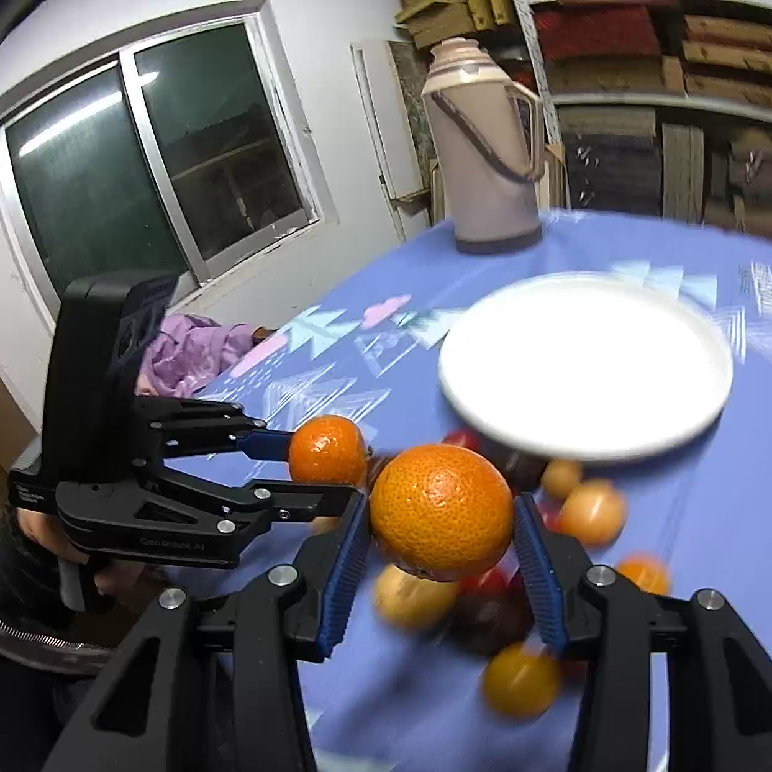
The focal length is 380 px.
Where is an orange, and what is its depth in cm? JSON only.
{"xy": [440, 503], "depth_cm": 10.2}
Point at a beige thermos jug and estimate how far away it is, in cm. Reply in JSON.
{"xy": [492, 172], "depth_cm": 49.3}
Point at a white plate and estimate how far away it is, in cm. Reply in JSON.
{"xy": [575, 366], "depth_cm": 32.5}
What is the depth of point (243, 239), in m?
1.24
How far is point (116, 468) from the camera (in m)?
0.11
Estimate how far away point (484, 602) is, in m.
0.17
